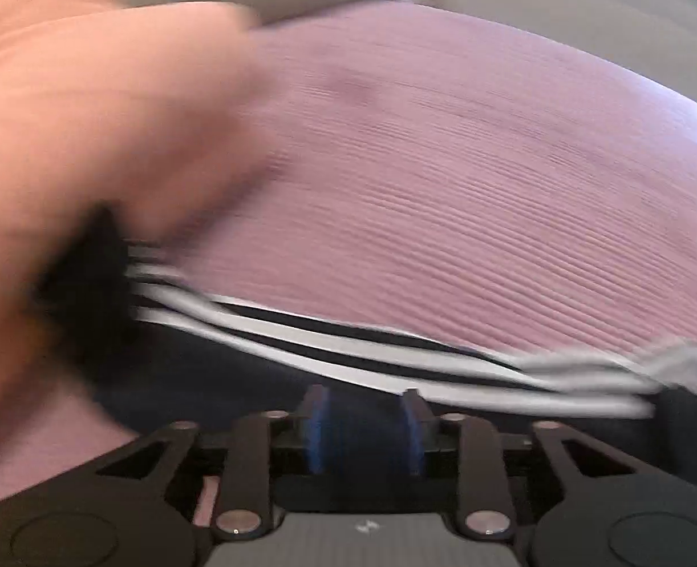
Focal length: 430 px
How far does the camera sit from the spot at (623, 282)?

33.3 cm.

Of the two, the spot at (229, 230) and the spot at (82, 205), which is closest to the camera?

The spot at (82, 205).

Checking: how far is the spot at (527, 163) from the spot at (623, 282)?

19.6 cm.

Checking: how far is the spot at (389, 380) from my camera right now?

24.9 cm.

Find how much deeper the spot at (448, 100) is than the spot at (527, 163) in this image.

11.0 cm.

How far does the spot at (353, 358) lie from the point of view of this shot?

25.8 cm.

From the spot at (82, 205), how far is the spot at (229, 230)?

14.6 cm.

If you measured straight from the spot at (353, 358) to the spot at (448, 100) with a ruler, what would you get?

46.6 cm.

